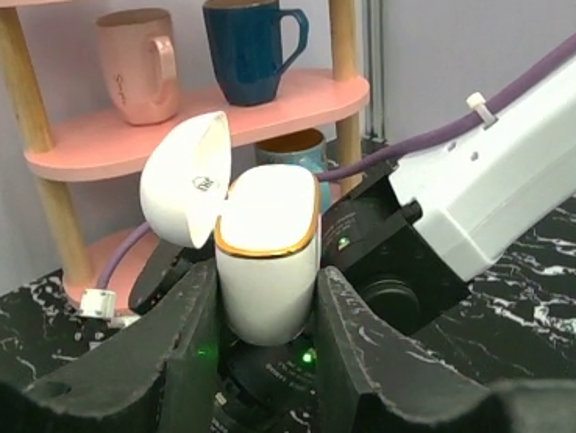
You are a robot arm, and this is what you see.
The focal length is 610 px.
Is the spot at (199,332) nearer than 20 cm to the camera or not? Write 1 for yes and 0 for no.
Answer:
1
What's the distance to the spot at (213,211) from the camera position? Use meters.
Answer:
0.139
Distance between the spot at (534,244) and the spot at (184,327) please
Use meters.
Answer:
0.711
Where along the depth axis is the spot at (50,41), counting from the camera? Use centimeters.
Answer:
68.6
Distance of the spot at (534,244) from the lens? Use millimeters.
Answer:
738
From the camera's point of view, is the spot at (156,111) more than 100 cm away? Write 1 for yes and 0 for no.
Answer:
0
